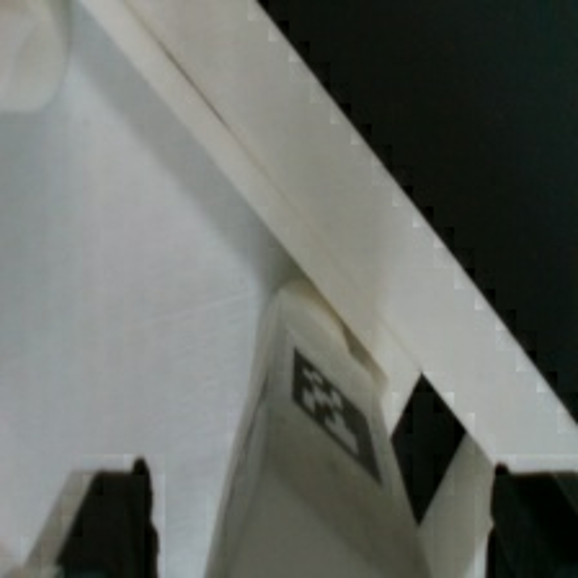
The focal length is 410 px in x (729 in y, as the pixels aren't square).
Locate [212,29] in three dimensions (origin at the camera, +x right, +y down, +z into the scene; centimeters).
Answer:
(-2.2, -4.0, 11.3)

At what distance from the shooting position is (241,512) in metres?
0.060

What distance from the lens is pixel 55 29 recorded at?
0.418ft

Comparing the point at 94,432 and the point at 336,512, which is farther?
the point at 94,432

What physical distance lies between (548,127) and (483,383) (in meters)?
0.058

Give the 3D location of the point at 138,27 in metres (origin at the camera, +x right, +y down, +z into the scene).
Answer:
(-0.043, -0.040, 0.113)

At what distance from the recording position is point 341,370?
11.1 cm

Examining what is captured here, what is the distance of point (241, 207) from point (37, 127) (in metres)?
0.072

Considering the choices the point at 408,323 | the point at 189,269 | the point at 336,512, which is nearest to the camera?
the point at 336,512

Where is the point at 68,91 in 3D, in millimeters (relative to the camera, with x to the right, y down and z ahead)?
(-77, -37, 140)

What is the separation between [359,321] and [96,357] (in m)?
0.098

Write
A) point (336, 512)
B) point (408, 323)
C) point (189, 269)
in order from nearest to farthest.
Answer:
point (336, 512) < point (408, 323) < point (189, 269)

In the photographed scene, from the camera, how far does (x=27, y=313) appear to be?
0.492 feet

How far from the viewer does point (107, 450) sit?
0.512ft

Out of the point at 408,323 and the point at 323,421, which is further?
the point at 408,323

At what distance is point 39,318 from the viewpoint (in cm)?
15.0

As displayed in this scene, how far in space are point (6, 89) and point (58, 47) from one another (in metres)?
0.019

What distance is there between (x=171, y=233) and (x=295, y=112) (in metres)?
0.056

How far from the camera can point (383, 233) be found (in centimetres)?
11.9

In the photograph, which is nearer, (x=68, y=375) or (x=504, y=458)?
(x=504, y=458)

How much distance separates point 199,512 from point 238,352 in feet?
0.131

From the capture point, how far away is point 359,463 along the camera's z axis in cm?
8.0

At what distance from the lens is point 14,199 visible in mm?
145
